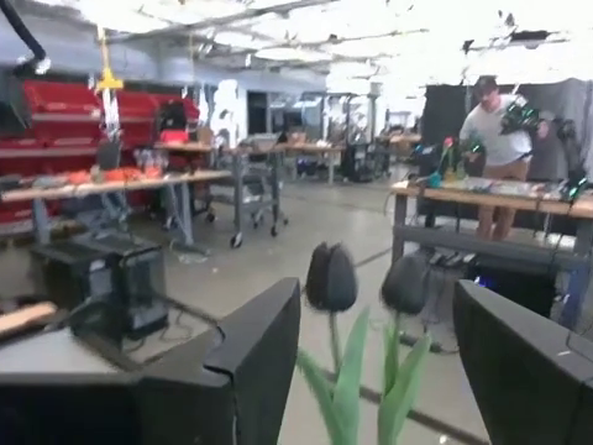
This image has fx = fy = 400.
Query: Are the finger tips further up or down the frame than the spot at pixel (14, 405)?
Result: up
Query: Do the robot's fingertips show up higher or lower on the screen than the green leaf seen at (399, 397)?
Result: higher
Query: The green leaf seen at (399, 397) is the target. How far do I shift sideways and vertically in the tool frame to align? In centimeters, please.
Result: 2.6 cm right, then 14.0 cm down
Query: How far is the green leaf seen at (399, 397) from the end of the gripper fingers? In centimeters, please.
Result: approx. 17.8 cm
